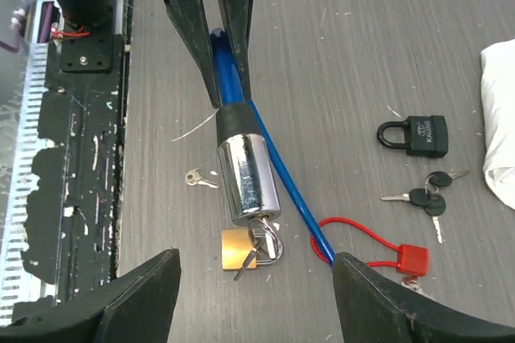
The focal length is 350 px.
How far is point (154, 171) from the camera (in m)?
0.45
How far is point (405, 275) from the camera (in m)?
0.42
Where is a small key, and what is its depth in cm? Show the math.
Pixel: (418, 195)
Opposite edges: (381, 197), (430, 197)
Apparent size = 430 - 381 = 49 px
Actual size ≈ 6.0 cm
Depth = focal length × actual size / apparent size = 350 × 6.0 / 49 = 42.9 cm
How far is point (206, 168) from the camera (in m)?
0.45
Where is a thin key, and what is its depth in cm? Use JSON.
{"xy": [439, 179], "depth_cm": 45.2}
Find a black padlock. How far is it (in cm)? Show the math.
Pixel: (426, 137)
Opposite edges: (377, 136), (447, 136)
Apparent size = 447 - 377 = 70 px
Actual size ≈ 8.8 cm
Depth = focal length × actual size / apparent size = 350 × 8.8 / 70 = 44.0 cm
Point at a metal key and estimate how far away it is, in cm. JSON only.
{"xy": [193, 178], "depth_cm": 44.8}
